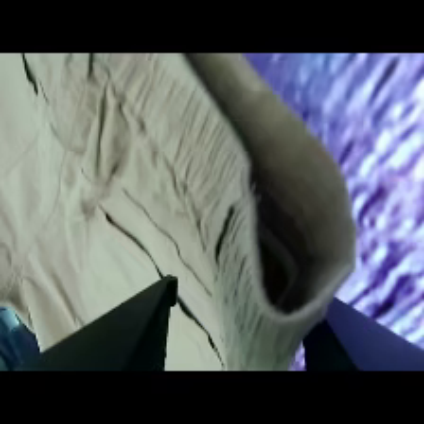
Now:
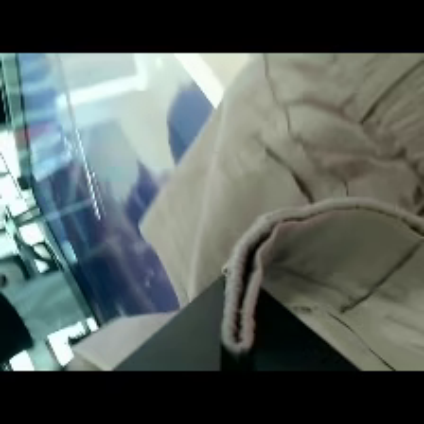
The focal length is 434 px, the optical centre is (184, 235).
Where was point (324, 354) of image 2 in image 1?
on the gripper
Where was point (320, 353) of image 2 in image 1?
on the gripper
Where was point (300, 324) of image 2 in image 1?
on the gripper
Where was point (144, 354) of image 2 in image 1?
on the gripper
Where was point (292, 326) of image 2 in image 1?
on the gripper
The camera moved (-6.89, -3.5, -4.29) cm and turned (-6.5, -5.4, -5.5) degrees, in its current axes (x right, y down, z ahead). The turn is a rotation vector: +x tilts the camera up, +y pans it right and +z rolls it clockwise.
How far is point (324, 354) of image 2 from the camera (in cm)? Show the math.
Same point in image 1: it moves with the camera, so can't triangulate
Depth ≈ 10.4 cm
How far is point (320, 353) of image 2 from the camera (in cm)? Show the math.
Same point in image 1: it moves with the camera, so can't triangulate
Depth ≈ 10.4 cm
